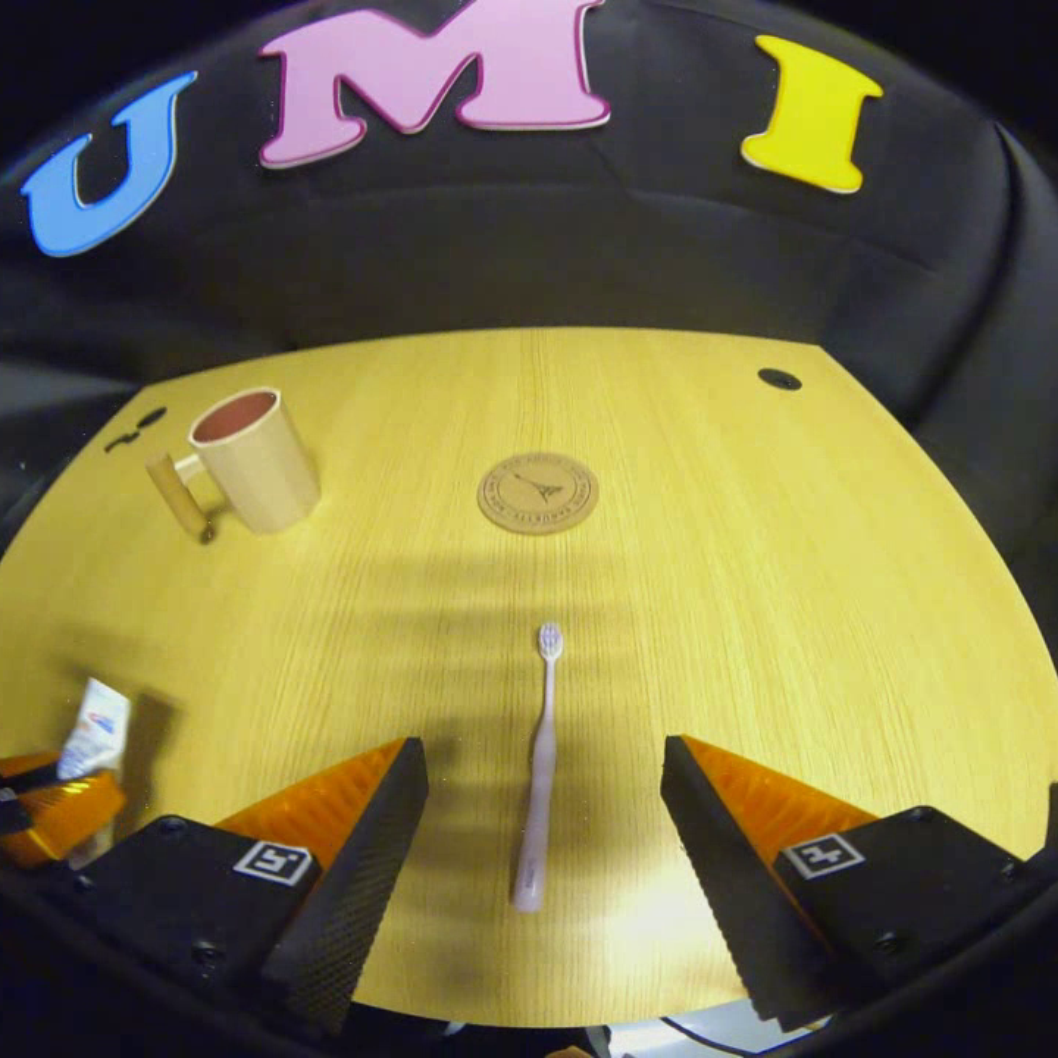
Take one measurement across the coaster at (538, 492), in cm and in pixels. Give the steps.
True size: about 9.2 cm
Opposite edges: (478, 494), (597, 494)
Size in the image = 597 - 478 = 119 px
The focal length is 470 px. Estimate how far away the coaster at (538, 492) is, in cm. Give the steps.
Distance = focal length * true size / size in the image = 470 * 9.2 / 119 = 36.3 cm
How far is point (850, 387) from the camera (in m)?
0.470
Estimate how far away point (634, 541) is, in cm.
32.6
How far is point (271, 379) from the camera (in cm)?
52.6
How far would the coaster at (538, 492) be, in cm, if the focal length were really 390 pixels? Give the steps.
Distance = focal length * true size / size in the image = 390 * 9.2 / 119 = 30.2 cm
